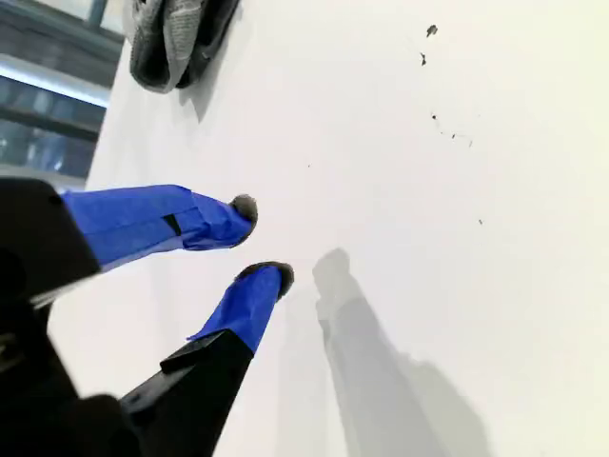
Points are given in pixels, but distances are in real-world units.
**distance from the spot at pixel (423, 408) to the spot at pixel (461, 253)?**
About 4.2 centimeters

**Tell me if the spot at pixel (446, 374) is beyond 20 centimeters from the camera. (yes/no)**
No

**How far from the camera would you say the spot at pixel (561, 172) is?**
About 9.5 centimeters

